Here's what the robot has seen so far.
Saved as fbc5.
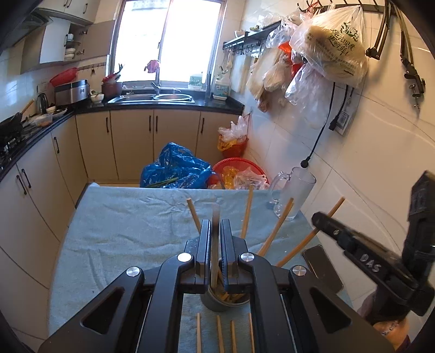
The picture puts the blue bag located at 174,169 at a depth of 799 mm.
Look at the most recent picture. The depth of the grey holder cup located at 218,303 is 200 mm.
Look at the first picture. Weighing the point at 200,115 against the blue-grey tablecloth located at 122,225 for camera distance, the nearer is the blue-grey tablecloth located at 122,225.
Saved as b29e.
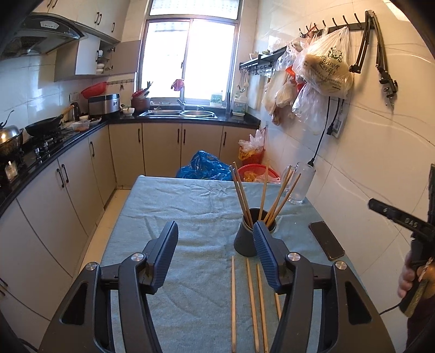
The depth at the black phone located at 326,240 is 434 mm.
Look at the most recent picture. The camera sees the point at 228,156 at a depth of 1600 mm.
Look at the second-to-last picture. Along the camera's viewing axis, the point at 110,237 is 319 mm out.
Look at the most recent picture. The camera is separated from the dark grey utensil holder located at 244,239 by 364 mm.
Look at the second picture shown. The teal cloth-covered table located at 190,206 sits 524 mm from the camera.
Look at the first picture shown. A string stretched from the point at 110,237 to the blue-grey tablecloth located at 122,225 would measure 45 mm.
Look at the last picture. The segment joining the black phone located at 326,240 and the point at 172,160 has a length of 1412 mm.
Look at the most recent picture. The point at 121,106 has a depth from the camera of 1546 mm.
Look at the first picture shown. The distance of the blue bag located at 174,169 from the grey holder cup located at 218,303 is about 676 mm.
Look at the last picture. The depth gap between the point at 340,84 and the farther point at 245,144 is 905 mm.
